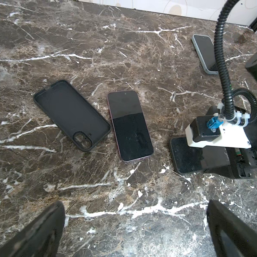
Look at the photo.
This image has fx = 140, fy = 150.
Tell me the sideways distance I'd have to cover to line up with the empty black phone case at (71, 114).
12.5 cm to the left
